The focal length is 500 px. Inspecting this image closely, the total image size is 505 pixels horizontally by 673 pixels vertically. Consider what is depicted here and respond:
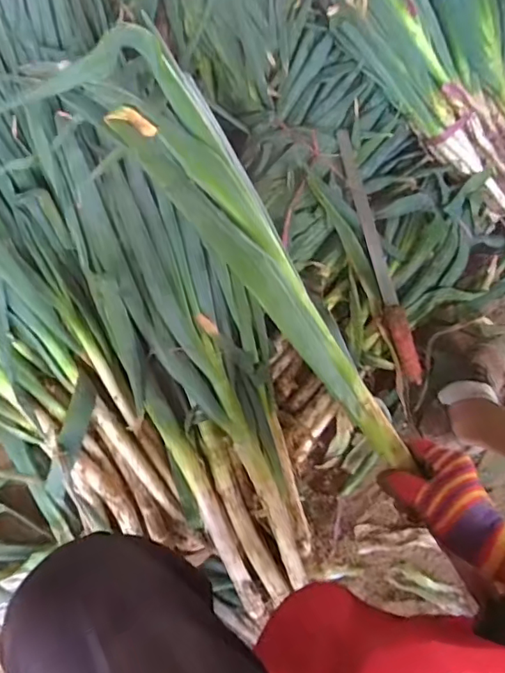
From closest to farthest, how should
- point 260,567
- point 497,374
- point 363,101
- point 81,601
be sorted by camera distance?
point 81,601 → point 260,567 → point 497,374 → point 363,101

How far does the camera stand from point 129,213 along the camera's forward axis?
751 mm

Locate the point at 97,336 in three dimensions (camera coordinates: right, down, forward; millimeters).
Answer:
(-233, -2, 770)

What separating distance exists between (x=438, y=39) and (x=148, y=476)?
0.920 metres

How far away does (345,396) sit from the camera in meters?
0.468

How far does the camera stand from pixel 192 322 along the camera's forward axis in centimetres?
73.2

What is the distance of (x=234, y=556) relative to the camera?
0.716 meters

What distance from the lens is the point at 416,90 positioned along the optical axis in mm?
933

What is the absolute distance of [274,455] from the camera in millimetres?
740

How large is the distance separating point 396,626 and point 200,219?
41.0 cm

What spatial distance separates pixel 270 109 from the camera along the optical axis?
0.926 metres

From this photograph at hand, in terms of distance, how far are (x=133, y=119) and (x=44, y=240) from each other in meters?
0.351

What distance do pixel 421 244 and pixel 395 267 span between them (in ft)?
0.240

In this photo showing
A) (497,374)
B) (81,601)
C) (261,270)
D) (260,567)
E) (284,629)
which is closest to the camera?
(81,601)

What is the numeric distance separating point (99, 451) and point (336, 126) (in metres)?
0.683

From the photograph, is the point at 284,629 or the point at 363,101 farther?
the point at 363,101

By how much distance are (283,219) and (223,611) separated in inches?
24.08

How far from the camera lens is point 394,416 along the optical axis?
0.861 metres

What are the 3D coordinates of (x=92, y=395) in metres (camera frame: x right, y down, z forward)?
(-0.232, 0.084, 0.749)

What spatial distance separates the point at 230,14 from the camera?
0.873 m

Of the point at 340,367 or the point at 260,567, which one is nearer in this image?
the point at 340,367

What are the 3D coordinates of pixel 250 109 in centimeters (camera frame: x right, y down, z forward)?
(-0.2, -43.9, 95.3)

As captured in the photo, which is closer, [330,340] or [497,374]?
[330,340]
